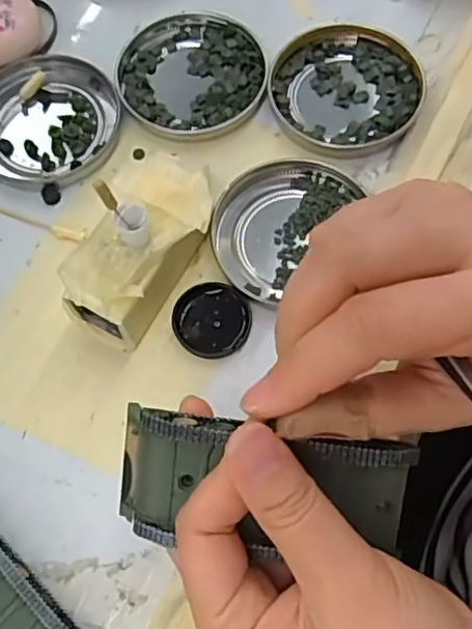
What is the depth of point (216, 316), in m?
0.28
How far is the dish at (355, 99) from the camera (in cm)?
32.0
